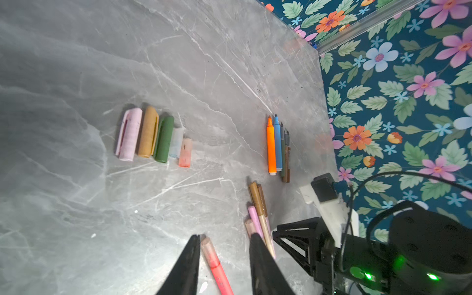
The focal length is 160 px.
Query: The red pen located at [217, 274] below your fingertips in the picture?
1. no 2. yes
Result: 2
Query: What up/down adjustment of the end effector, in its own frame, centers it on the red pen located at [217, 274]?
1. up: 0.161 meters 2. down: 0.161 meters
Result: 2
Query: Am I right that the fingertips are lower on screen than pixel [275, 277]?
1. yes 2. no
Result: 2
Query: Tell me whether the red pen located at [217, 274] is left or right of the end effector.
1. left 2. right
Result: 1
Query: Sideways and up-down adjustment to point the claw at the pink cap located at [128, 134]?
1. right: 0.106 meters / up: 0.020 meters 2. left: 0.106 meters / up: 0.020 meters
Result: 2
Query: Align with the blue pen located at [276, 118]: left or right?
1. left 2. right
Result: 2
